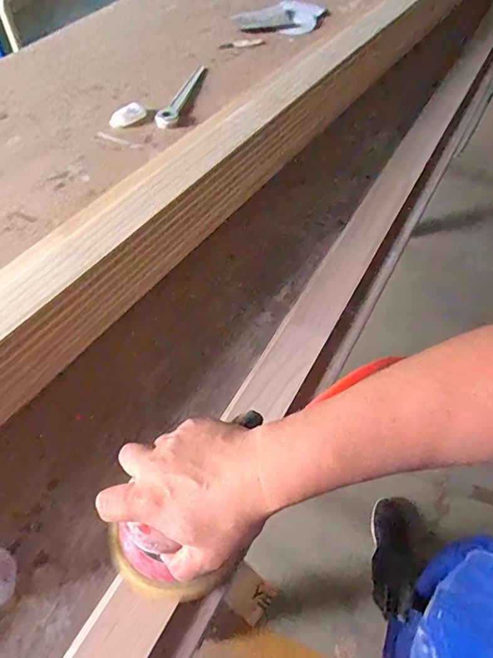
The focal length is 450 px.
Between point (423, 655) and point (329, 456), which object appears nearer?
point (329, 456)

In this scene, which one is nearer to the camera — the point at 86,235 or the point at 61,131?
the point at 86,235

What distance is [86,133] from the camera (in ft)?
2.740

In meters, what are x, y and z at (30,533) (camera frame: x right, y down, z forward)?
(-0.205, 0.194, 0.425)

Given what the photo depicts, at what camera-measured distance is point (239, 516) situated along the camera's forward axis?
1.007 ft

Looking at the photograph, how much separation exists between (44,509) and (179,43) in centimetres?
102.1

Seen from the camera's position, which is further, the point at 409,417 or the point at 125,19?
the point at 125,19

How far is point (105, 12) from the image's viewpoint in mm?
1016

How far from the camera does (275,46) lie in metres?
1.151

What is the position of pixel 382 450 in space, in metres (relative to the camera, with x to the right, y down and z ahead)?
(0.089, 0.079, 0.292)

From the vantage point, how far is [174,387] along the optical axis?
0.529 m

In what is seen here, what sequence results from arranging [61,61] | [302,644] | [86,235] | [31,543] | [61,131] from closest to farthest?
[31,543] → [86,235] → [61,131] → [61,61] → [302,644]

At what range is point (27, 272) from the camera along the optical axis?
0.613 meters

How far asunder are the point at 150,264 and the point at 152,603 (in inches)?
13.94

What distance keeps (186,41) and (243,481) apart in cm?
105.3

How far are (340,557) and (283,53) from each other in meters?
1.328

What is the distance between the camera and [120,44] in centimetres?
99.7

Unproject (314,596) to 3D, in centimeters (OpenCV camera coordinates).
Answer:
(17.8, 70.0, 117.0)

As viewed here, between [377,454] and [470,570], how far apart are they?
159mm

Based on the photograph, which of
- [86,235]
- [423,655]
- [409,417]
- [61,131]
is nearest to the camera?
[409,417]

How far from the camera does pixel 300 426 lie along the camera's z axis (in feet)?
1.015

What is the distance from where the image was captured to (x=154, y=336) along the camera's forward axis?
53.6 cm

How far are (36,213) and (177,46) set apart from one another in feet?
1.973
